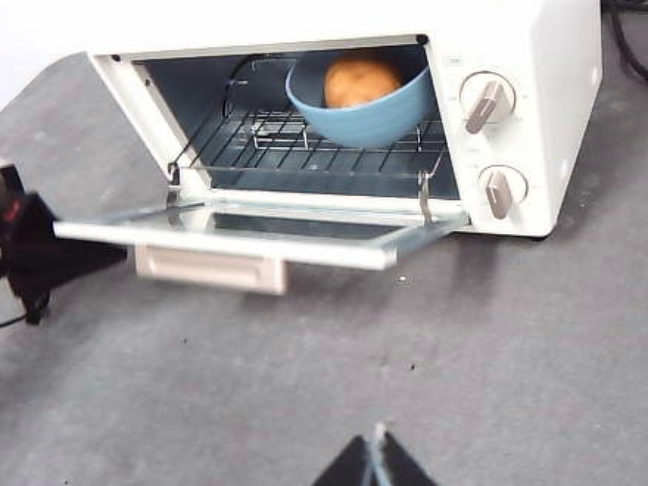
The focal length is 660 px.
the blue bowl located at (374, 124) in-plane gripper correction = Left 0.1 inches / up 1.3 inches
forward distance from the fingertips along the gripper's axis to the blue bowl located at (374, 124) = 15.1 inches
